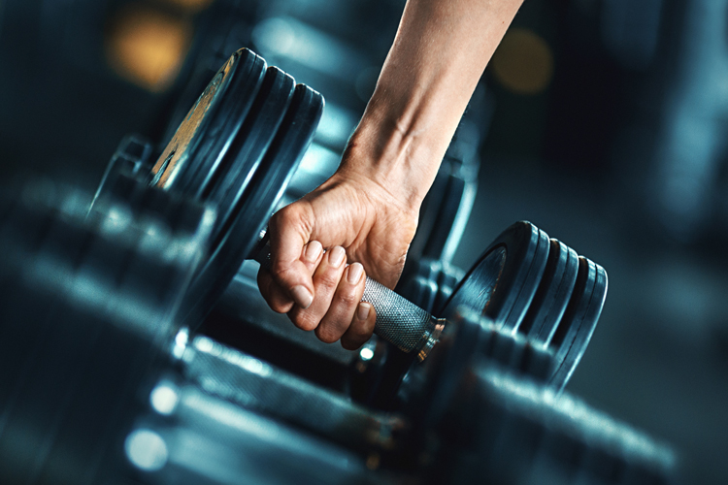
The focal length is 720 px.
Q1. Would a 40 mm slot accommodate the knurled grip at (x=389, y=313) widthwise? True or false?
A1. True

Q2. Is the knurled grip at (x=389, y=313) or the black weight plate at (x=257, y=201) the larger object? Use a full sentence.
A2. Between the knurled grip at (x=389, y=313) and the black weight plate at (x=257, y=201), the bigger item is the black weight plate.

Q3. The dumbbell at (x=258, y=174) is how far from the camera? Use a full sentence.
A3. The estimated depth of the dumbbell at (x=258, y=174) from the camera is 431 mm.

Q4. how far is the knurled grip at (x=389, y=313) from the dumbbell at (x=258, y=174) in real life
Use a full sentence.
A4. The segment joining the dumbbell at (x=258, y=174) and the knurled grip at (x=389, y=313) has a length of 120 mm.

